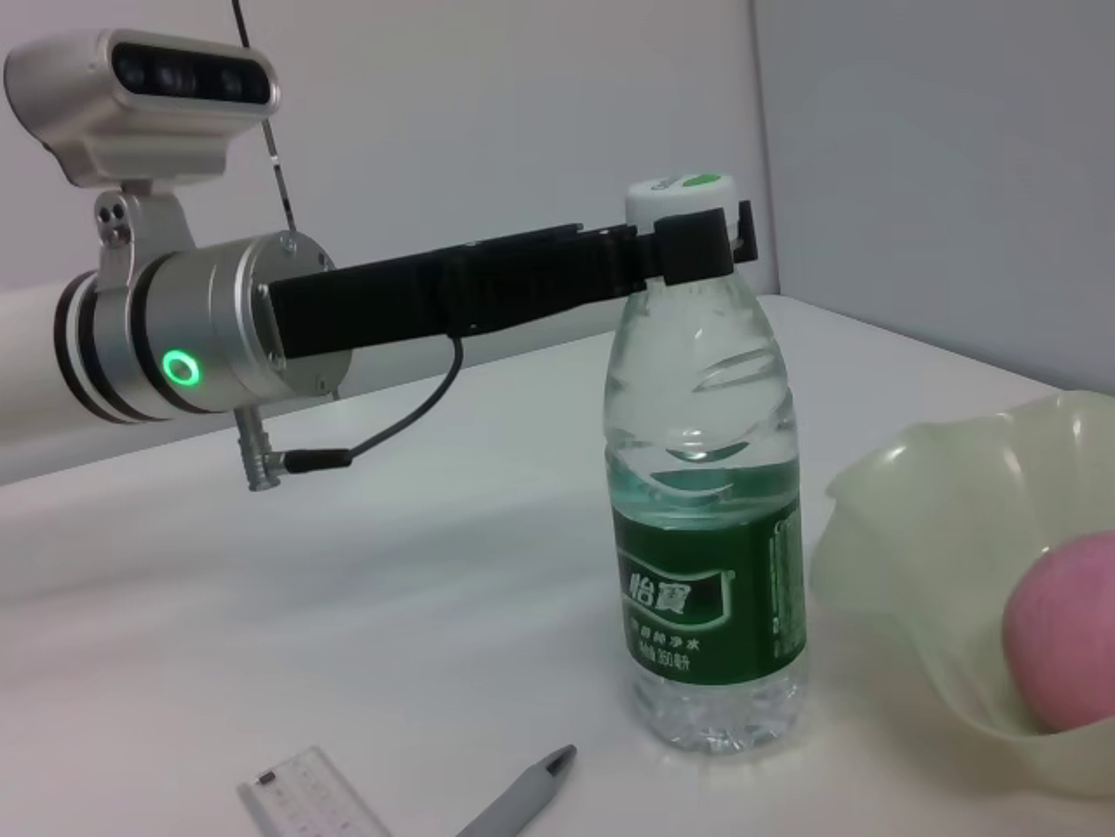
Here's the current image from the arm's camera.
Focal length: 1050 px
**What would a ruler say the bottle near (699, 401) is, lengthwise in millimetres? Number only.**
150

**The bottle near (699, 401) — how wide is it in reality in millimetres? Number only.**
55

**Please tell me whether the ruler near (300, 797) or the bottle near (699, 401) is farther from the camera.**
ruler

